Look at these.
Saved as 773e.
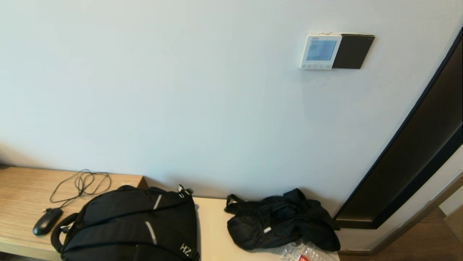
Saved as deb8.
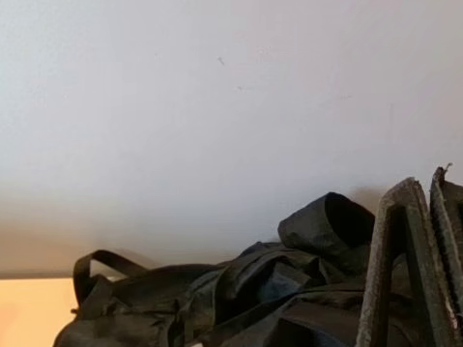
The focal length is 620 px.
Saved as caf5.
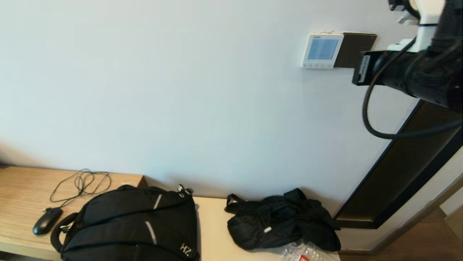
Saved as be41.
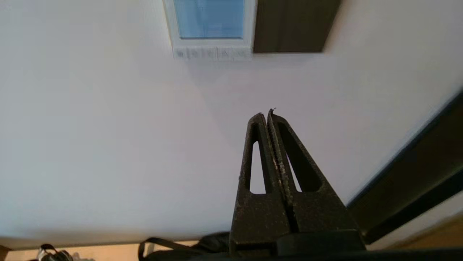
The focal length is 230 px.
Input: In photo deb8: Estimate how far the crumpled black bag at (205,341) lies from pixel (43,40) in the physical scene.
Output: 33.6cm
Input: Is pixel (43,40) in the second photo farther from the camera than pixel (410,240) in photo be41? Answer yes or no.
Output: No
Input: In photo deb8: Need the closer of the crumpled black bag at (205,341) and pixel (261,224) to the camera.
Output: The crumpled black bag at (205,341)
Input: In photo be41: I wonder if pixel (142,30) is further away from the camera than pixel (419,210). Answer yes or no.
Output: No
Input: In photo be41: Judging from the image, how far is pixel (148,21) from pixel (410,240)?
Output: 112.7cm
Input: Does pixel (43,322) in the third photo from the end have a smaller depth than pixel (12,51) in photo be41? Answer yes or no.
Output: No
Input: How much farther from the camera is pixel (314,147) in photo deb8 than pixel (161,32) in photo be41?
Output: 44.5cm
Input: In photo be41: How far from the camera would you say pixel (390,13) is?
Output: 23.7cm
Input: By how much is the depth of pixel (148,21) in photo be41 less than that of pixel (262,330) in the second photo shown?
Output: 36.9cm
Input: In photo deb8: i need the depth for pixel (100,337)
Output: 68.7cm
